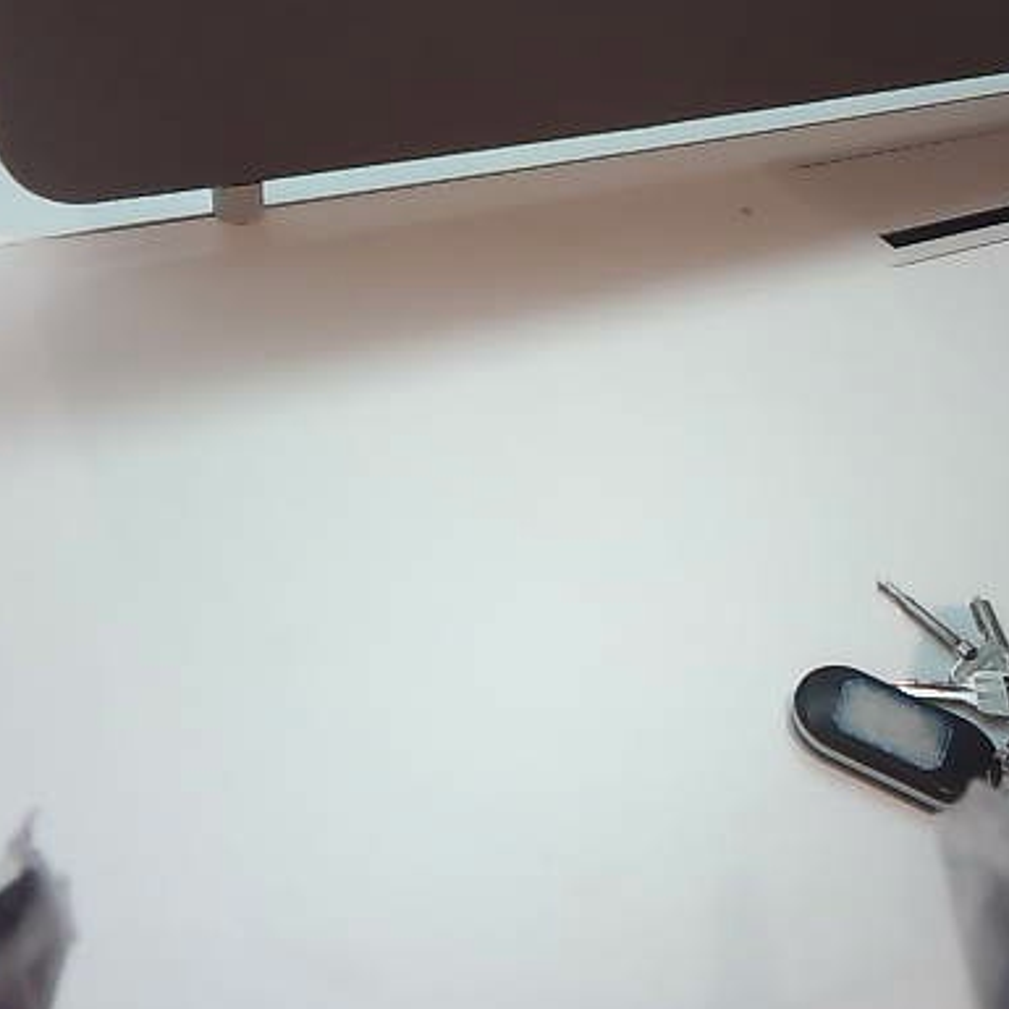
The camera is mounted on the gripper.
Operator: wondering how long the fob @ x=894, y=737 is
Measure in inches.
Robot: 2.5
